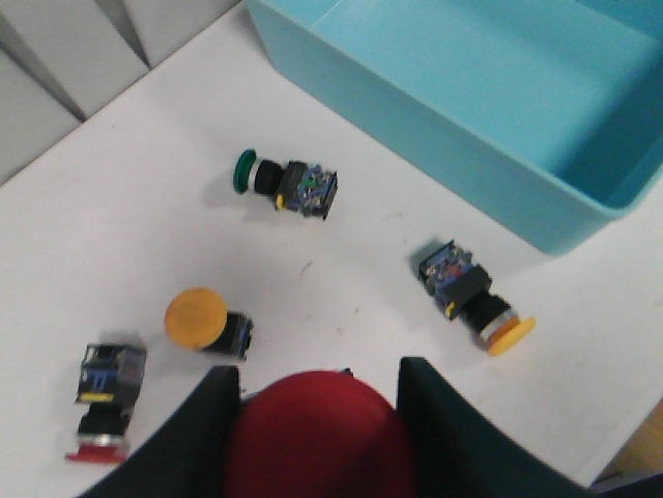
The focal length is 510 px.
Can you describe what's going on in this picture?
Several push-button switches with differently coloured caps are scattered on a white surface beside an open light blue bin. A large, blurry red round shape sits close to the camera between two dark gripper fingers. The surface has a few small marks on it.

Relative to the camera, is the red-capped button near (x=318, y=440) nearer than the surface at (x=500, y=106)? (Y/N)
Y

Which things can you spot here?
Push-button switches, a blue bin, dark gripper fingers, a white surface

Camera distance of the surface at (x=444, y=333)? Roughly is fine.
359mm

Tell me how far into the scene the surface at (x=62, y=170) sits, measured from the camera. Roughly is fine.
441mm

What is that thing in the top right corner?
It's an open, light blue plastic bin.

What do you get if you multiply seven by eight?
Fifty-six

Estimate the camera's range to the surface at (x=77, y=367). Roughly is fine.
377mm

